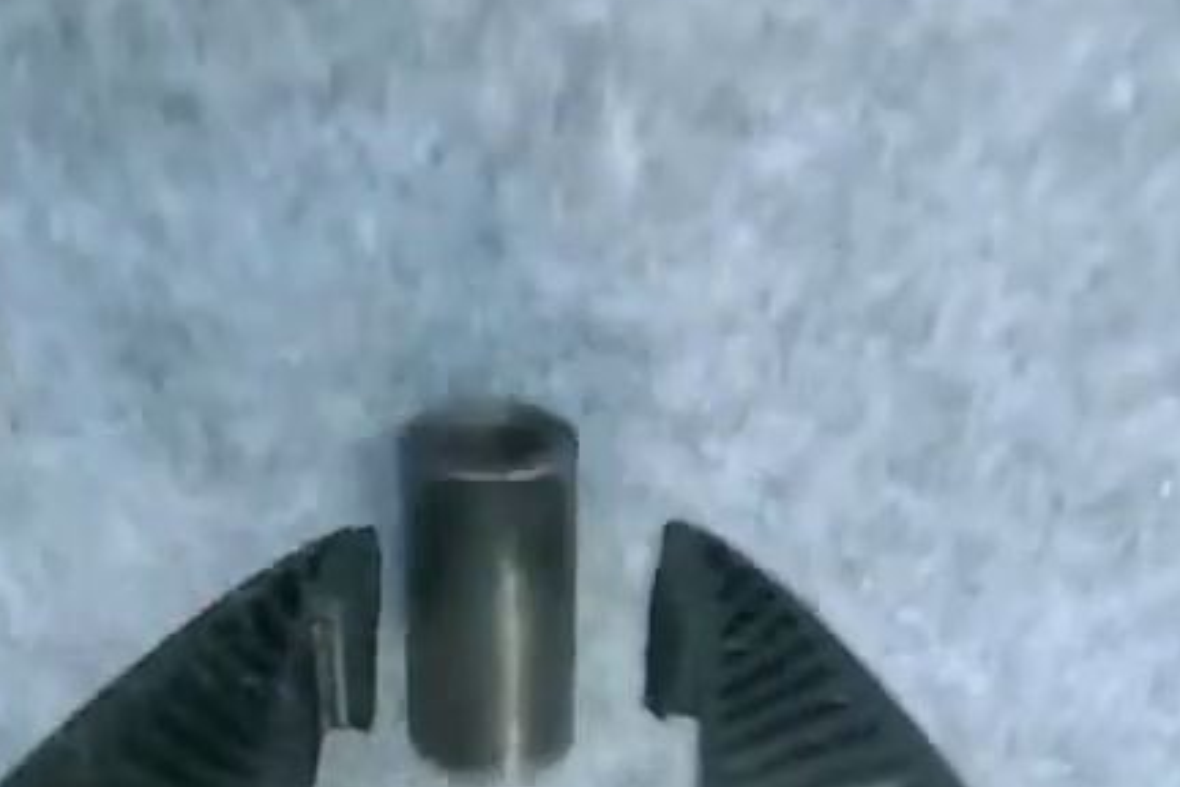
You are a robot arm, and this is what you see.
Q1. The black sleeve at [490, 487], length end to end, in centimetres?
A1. Based on the photo, the length of the black sleeve at [490, 487] is estimated at 3.6cm.

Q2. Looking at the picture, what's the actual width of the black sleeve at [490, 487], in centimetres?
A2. To fit around the black sleeve at [490, 487], the fingers should spread 1.6cm.

